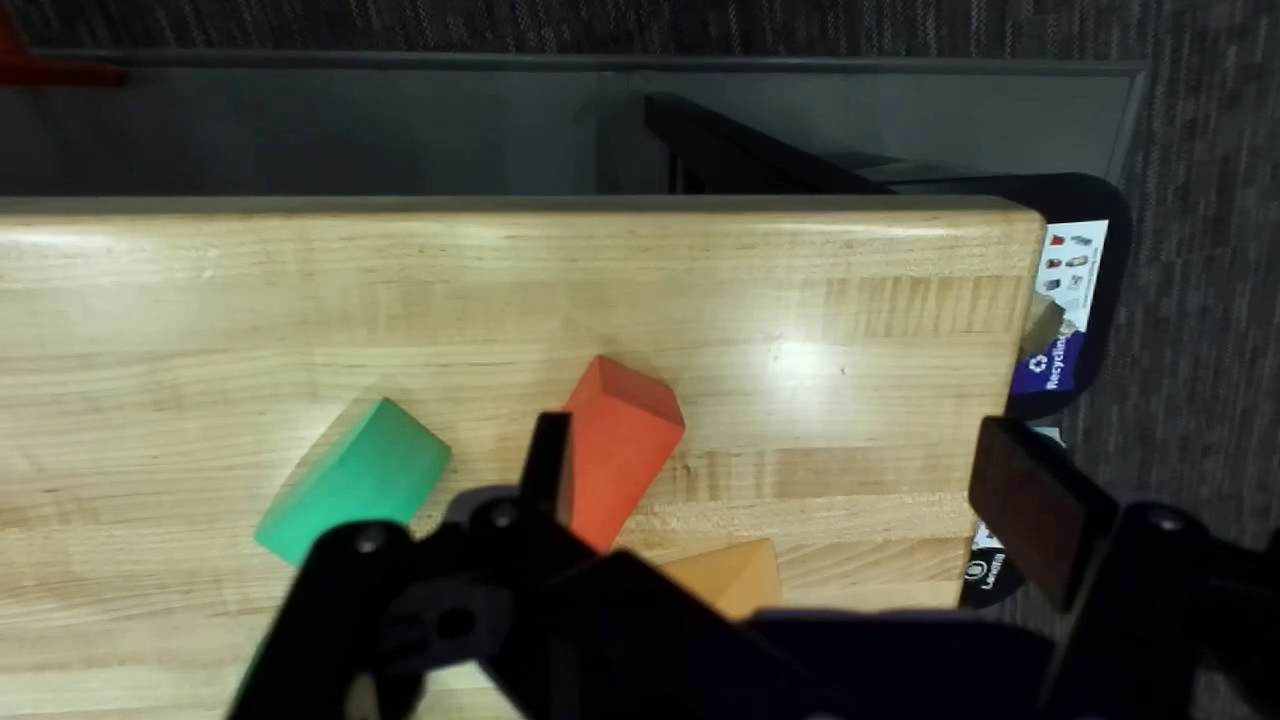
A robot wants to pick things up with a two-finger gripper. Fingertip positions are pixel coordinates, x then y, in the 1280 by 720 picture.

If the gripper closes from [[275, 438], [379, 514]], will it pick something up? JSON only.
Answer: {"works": true}

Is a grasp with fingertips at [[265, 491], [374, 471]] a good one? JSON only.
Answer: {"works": false, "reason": "finger_hits_object"}

